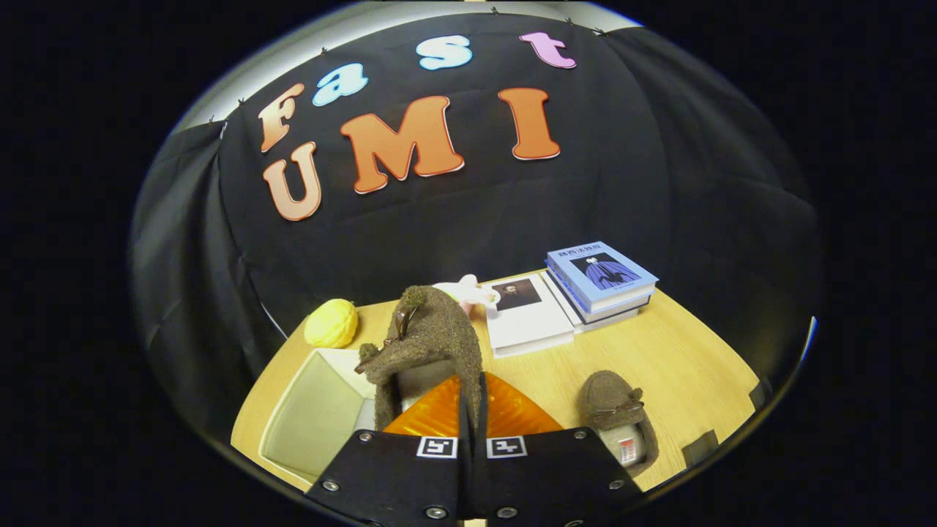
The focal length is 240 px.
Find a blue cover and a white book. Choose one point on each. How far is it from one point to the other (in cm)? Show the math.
Blue cover: at (594, 268), depth ≈ 47.0 cm
White book: at (528, 320), depth ≈ 46.1 cm
Difference in the image plane ≈ 19.1 cm
Depth difference = 47.0 - 46.1 = 0.9 cm
Straight-line distance = √(difference in the image plane² + depth difference²) = √(19.1² + 0.9²) = 19.1 cm
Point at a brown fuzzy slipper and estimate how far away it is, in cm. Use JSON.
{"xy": [613, 412], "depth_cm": 20.6}
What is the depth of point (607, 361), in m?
0.348
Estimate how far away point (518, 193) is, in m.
0.698
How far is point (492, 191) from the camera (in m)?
0.691
